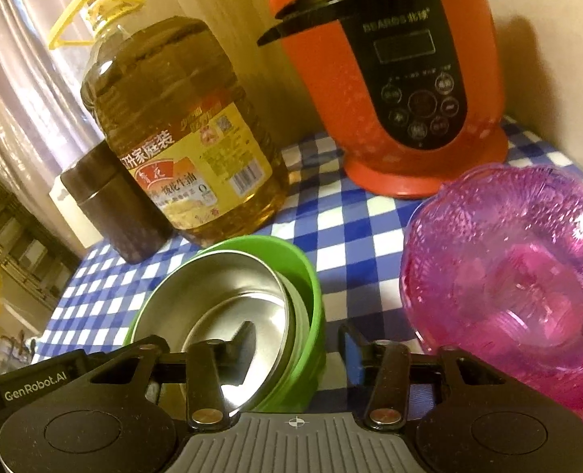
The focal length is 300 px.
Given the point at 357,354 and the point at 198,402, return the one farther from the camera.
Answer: the point at 357,354
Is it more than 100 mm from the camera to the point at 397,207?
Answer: yep
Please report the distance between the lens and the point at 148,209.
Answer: Close to 436 mm.
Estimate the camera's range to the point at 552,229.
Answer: 157 mm or so.
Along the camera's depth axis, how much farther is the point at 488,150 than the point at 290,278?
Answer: 76 mm behind.
